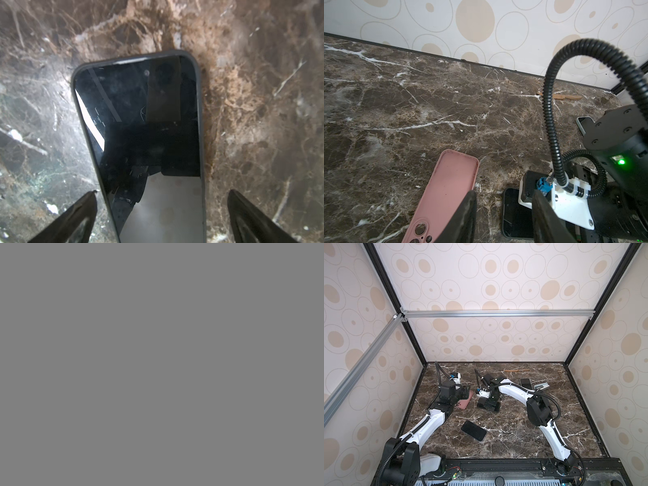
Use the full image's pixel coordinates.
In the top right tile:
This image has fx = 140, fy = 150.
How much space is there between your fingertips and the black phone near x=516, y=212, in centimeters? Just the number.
19.4

